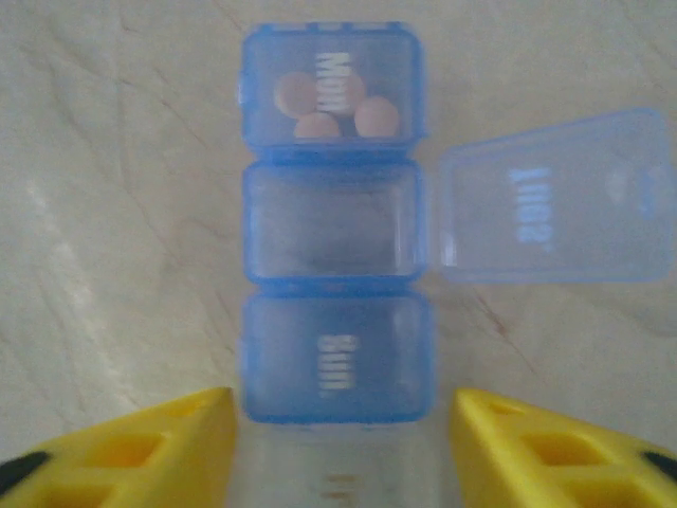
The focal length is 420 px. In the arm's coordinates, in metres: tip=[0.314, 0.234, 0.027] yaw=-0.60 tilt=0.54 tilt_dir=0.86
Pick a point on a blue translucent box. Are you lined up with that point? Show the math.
Blue translucent box: pixel (302, 44)
Spot straight below the gripper: (340, 412)
Gap right in the picture ≈ -0.008 m
Gap up in the picture ≈ 0.089 m
Picture right, in the arm's axes = (cos(yaw), sin(yaw)) = (cos(-0.60), sin(-0.60)) = (0.825, -0.565)
Picture up, in the arm's axes = (-sin(yaw), cos(yaw)) = (0.565, 0.825)
Move = gap right × picture right + gap up × picture up = -0.008 × (0.825, -0.565) + 0.089 × (0.565, 0.825) = (0.044, 0.078) m
Target = tip + move = (0.314, 0.234) + (0.044, 0.078) = (0.358, 0.312) m
Length of the move = √(0.044² + 0.078²) = 0.090 m
Lined up (within 0.02 m)? 0.090 ≥ 0.02, so no
